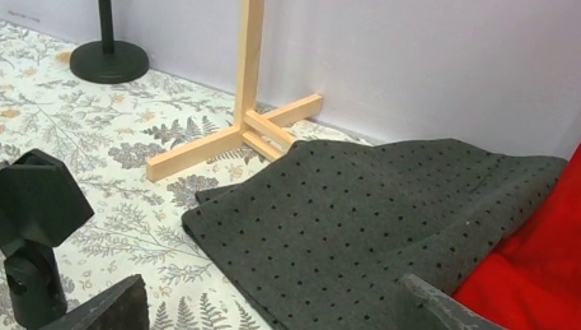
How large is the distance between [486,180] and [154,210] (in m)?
0.368

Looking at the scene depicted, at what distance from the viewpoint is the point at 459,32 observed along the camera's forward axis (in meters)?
0.646

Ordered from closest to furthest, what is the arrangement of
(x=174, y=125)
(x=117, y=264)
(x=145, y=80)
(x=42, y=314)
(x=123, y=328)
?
(x=123, y=328)
(x=42, y=314)
(x=117, y=264)
(x=174, y=125)
(x=145, y=80)

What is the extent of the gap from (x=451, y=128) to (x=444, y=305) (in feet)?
2.044

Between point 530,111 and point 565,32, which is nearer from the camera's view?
point 565,32

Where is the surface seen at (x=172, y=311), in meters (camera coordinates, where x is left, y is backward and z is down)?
(0.102, -0.462, 0.126)

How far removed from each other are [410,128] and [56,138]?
0.440 metres

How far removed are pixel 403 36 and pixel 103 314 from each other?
0.616 m

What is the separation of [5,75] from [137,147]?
0.810ft

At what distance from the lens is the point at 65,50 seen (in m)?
0.821

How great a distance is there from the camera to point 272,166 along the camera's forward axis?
57.3 cm

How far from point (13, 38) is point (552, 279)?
79.2cm

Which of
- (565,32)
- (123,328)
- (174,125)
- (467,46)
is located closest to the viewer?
(123,328)

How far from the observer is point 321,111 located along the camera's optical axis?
0.767 metres

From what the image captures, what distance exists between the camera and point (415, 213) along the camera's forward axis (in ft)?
1.734

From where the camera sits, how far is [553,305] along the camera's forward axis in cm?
45.8

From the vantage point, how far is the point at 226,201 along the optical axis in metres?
0.539

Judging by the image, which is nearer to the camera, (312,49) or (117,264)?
(117,264)

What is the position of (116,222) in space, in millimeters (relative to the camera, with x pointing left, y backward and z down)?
(175, -542, 58)

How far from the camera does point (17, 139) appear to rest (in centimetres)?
63.0

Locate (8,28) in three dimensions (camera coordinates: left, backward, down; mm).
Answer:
(437, -855, -209)

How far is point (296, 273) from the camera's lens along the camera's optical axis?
498 mm

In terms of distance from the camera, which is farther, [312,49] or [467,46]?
[312,49]
